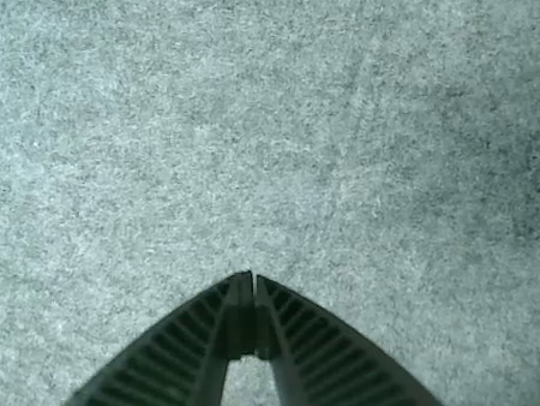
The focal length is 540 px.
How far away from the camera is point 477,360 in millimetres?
232

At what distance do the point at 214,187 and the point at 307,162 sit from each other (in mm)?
45

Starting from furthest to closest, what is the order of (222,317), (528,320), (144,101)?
(144,101)
(528,320)
(222,317)

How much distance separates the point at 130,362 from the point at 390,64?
0.18 metres

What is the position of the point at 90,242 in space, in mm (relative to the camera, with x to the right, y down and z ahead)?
(-85, 18, 260)

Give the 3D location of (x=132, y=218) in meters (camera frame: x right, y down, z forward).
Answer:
(-0.064, 0.007, 0.256)

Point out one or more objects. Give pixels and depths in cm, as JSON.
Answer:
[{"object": "grey counter", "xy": [265, 63], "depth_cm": 24.1}]

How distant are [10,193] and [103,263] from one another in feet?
0.19

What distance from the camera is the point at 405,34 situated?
0.23 meters

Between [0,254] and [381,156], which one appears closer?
[381,156]

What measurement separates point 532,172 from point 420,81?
60 mm

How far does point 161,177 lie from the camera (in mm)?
253

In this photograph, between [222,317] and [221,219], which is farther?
[221,219]

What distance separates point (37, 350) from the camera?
0.27 m

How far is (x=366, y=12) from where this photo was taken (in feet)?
0.76

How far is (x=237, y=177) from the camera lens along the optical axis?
0.25 m

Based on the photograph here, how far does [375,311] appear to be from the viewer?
9.35 inches

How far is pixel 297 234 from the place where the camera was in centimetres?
24.3
